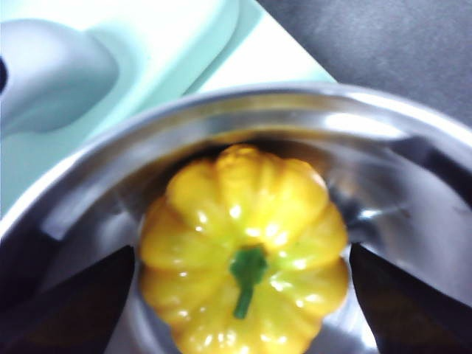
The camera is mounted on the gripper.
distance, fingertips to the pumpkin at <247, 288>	2.2 cm
